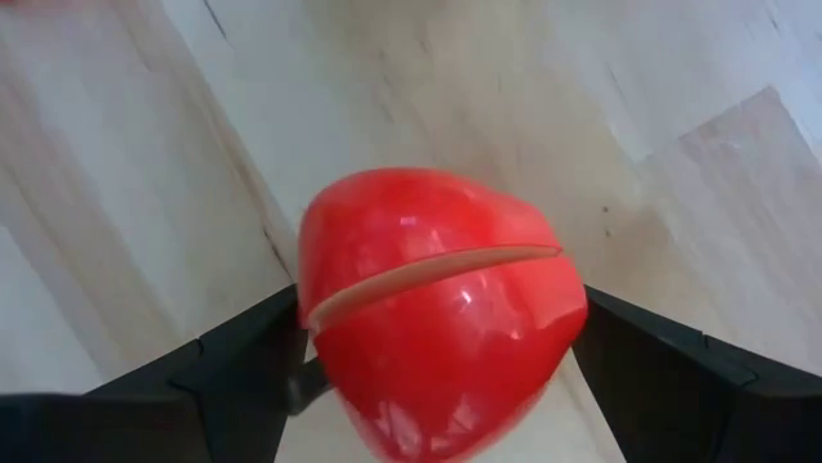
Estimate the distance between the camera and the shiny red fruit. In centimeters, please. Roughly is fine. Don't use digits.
seven centimetres
